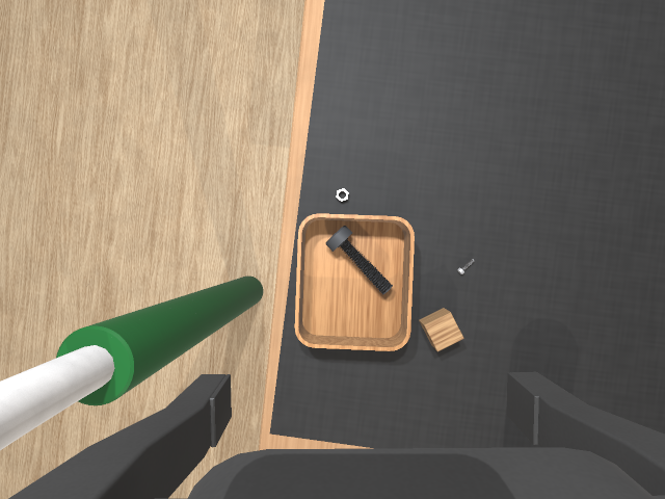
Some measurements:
Relative to the camera, the bolt at [360, 260] sits at a depth of 44 centimetres.
The distance from the camera to the block at [441, 329] is 43 centimetres.
The camera's distance to the spot at [345, 418] comes out to 47 centimetres.
Comparing the spot at [205, 315] and the tray at [347, 291], the smaller distance from the camera belongs to the tray at [347, 291].
Between the nut at [342, 190] and the spot at [255, 104], the one lying at greater depth is the spot at [255, 104].
Between the bolt at [360, 260] and the nut at [342, 190], the distance is 8 centimetres.
Looking through the camera, the spot at [63, 115] is about 122 centimetres away.
